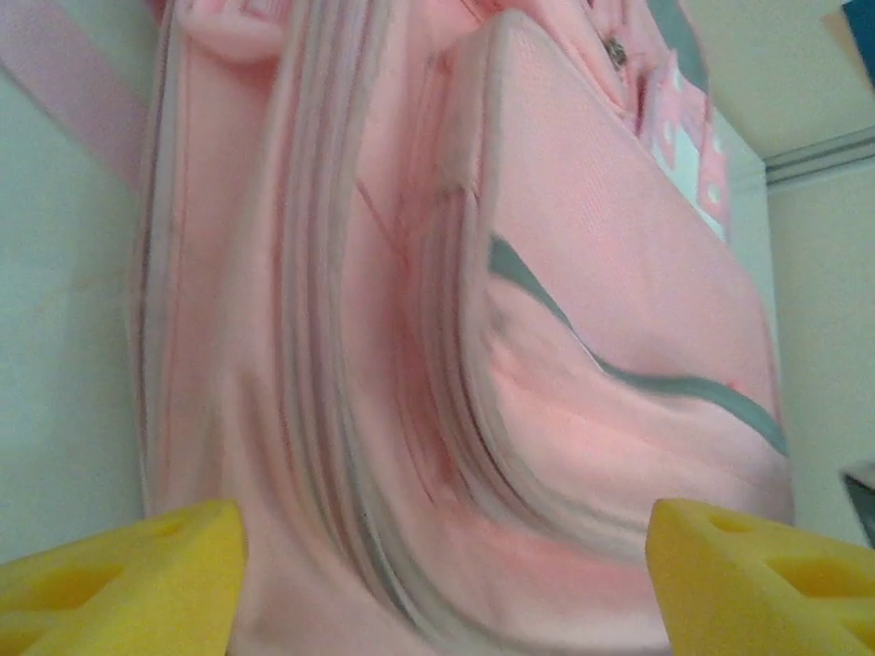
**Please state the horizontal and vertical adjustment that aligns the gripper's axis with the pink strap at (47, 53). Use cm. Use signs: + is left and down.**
[11.9, -7.7]

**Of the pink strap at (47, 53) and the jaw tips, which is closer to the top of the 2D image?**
the pink strap at (47, 53)

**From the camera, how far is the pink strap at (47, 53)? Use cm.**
15.9

